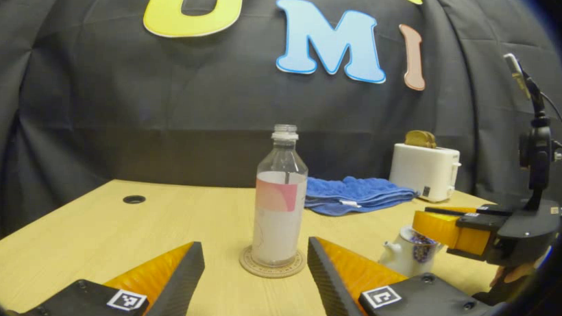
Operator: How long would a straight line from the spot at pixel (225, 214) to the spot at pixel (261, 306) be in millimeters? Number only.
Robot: 272
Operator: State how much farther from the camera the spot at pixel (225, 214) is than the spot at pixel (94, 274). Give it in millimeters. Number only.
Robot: 275
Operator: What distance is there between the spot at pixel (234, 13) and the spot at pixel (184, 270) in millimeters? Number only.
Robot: 689
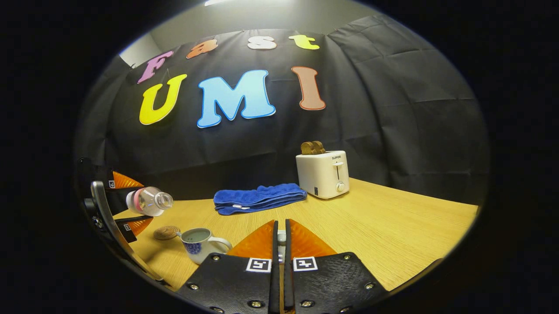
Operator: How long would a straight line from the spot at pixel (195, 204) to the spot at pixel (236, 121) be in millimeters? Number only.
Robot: 481
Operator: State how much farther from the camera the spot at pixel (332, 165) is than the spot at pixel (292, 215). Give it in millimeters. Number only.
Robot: 56
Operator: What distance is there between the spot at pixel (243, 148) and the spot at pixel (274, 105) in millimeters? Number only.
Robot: 285
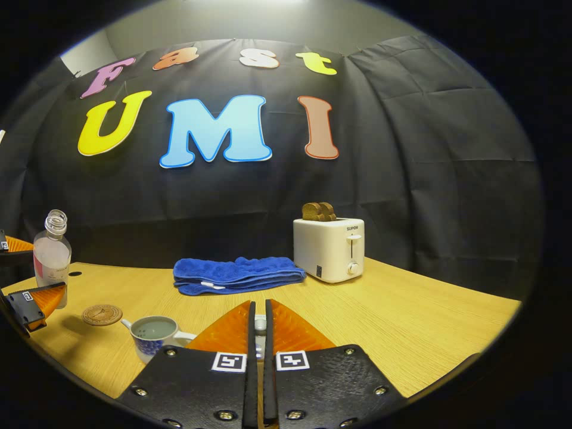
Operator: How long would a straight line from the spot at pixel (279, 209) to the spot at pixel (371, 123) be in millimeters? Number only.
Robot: 623
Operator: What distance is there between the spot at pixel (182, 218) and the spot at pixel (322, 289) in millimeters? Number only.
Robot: 487
